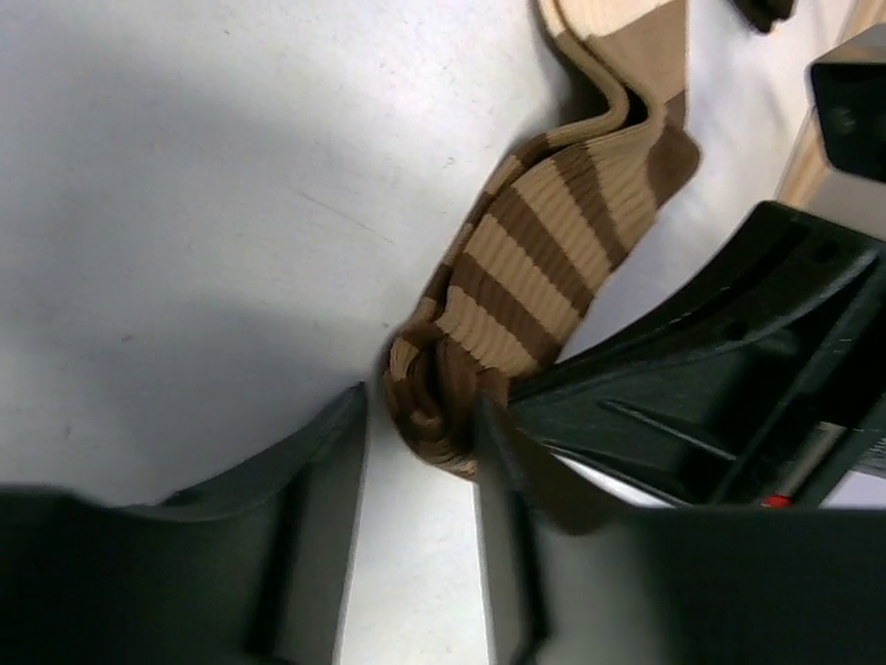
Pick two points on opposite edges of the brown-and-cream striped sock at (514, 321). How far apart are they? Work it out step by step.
Actual size ~ 14.3 cm
Opposite edges: (449, 471), (632, 52)
Apparent size = sqrt((632 - 449)**2 + (471 - 52)**2) = 457 px
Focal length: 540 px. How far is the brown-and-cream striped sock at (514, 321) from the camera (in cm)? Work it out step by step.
Depth = focal length * actual size / apparent size = 540 * 14.3 / 457 = 16.9 cm
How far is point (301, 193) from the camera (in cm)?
12.1
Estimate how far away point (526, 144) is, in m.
0.161
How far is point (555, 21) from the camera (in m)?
0.151
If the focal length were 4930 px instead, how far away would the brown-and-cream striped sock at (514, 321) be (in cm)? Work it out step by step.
Depth = focal length * actual size / apparent size = 4930 * 14.3 / 457 = 154.3 cm
